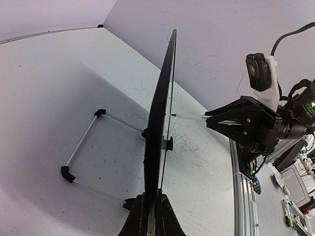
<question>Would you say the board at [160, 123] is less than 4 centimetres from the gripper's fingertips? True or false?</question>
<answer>False.</answer>
